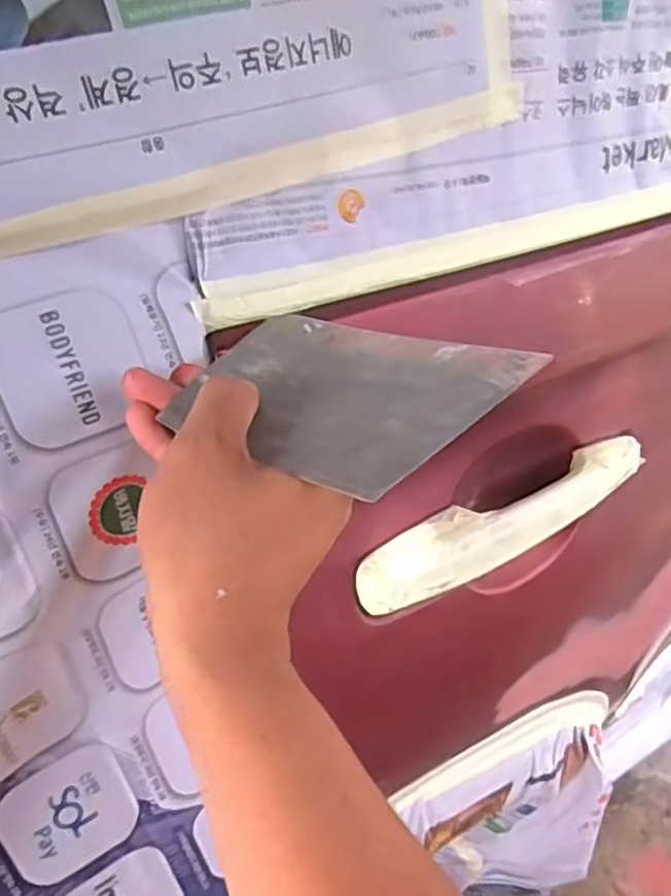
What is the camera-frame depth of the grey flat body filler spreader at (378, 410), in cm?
28.0
